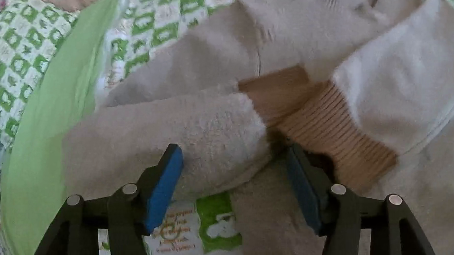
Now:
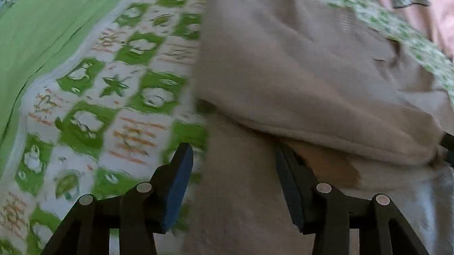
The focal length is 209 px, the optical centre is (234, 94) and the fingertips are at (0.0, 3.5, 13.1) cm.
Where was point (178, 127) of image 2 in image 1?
[200, 204]
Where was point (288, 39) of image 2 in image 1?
[258, 51]
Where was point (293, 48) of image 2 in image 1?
[267, 58]
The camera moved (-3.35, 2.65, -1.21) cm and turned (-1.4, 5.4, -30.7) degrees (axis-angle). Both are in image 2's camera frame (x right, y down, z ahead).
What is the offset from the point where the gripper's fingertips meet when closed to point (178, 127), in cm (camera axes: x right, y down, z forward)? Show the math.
In image 1: (200, 204)
Lens distortion: too large to triangulate
Estimated depth ≈ 15.1 cm
Right of the camera ≈ -4.2 cm
Down from the camera ≈ 2.5 cm
Offset = (right, down, depth) − fingertips = (-4.2, 2.5, 15.1) − (0.0, 3.5, 13.1) = (-4.2, -1.0, 2.0) cm
Between the fingers? no
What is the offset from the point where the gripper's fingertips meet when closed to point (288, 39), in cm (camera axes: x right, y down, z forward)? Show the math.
In image 1: (258, 51)
Lens distortion: too large to triangulate
Estimated depth ≈ 20.0 cm
Right of the camera ≈ 5.5 cm
Down from the camera ≈ -5.6 cm
Offset = (right, down, depth) − fingertips = (5.5, -5.6, 20.0) − (0.0, 3.5, 13.1) = (5.5, -9.1, 6.9) cm
Between the fingers? no
